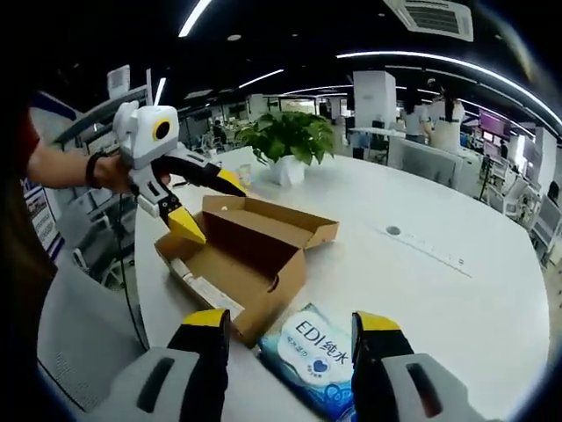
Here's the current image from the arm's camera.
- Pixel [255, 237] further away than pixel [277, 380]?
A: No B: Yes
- B
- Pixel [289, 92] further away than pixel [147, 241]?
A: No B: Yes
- B
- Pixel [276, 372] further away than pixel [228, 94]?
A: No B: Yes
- A
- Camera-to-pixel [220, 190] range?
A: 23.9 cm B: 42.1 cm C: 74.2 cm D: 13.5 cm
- A
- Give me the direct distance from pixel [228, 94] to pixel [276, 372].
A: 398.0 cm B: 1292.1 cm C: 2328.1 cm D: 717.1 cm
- D
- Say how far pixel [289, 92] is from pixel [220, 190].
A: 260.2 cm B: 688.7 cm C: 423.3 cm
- B
